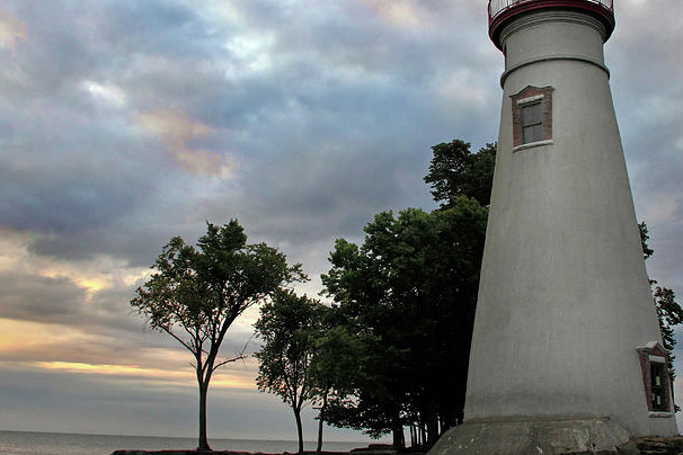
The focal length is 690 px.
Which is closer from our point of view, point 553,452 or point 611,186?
point 553,452

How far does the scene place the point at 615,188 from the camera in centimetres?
2023

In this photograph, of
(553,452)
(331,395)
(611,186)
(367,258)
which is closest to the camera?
(553,452)

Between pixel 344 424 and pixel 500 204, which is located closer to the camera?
pixel 500 204

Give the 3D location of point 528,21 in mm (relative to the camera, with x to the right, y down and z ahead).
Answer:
(5940, -6550, 21499)

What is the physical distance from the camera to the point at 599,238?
19498 millimetres

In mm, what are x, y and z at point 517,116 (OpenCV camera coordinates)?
(5535, -3484, 21299)

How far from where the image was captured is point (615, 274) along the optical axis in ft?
63.4

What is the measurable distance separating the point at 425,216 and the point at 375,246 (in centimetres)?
238

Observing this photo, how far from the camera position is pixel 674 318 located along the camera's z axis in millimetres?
31667

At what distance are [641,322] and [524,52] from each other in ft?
29.4

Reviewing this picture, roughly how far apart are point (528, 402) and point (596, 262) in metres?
4.35

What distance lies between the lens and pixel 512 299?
19.8 meters

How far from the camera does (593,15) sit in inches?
836

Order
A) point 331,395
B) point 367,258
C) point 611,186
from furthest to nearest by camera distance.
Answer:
point 331,395 → point 367,258 → point 611,186

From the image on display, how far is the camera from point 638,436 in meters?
18.1

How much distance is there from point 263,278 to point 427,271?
13043 mm

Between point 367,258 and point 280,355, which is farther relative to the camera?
point 280,355

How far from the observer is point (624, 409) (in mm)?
18305

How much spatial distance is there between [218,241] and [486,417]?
21.8m

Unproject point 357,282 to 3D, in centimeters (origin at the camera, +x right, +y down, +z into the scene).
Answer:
(67, 222, 2816)

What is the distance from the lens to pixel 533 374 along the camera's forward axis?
18.9 metres

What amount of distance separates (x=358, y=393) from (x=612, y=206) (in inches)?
570
